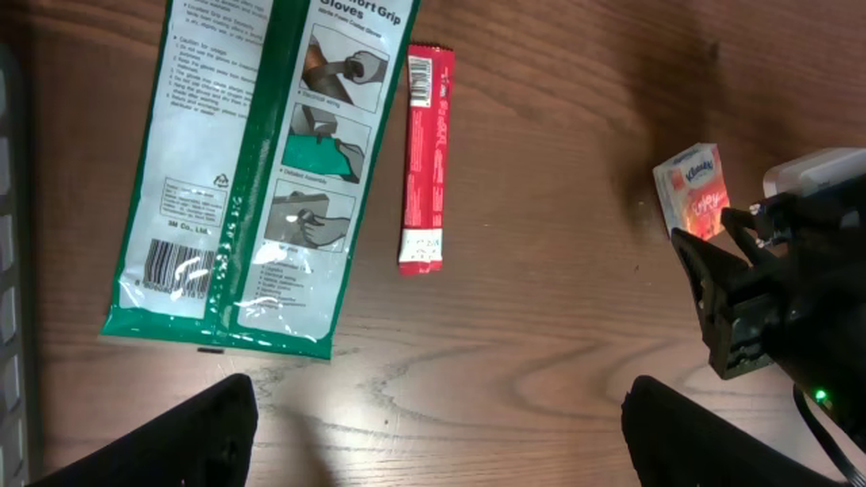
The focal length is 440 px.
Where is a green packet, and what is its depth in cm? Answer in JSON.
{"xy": [257, 163], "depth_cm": 26.5}
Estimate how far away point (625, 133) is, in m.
0.357
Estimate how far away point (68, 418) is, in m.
0.278
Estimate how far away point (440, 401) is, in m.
0.358
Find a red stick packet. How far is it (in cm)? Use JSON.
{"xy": [430, 58], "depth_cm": 29.3}
